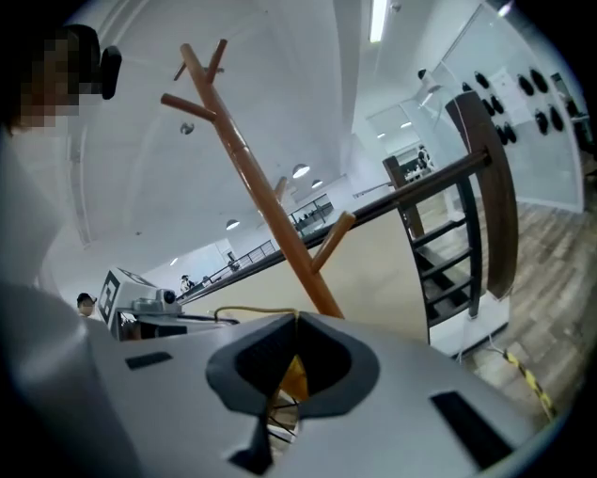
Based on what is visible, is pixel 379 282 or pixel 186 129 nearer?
pixel 379 282

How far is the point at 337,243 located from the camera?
0.173 m

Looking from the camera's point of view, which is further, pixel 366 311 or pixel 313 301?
pixel 366 311

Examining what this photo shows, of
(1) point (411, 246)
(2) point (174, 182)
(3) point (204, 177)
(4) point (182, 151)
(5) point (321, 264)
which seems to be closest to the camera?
(5) point (321, 264)

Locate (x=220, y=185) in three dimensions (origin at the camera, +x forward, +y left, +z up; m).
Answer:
(3.878, 2.367, 1.619)

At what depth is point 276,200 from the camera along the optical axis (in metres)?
0.190

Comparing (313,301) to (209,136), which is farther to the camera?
(209,136)

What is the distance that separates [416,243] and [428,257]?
1.302m

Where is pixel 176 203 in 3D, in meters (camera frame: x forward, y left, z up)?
(3.306, 3.510, 1.025)

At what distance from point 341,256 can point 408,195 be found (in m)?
0.344

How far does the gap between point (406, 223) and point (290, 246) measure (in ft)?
1.435

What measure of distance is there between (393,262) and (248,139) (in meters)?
3.737

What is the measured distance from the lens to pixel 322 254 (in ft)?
0.605

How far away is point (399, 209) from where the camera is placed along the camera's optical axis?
1.338 feet

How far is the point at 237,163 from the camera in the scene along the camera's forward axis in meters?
0.180

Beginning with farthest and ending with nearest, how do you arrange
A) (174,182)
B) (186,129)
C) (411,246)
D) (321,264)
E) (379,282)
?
1. (174,182)
2. (186,129)
3. (379,282)
4. (411,246)
5. (321,264)

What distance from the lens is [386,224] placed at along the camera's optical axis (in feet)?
1.407

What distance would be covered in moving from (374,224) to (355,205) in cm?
158.7

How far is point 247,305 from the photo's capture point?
27.76 inches

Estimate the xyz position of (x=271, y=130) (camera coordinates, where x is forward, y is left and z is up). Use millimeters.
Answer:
(2909, 654, 2603)

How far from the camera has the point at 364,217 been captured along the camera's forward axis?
47.1 centimetres

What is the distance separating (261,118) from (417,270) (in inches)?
140.86

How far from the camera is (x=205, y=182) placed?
3.347 m
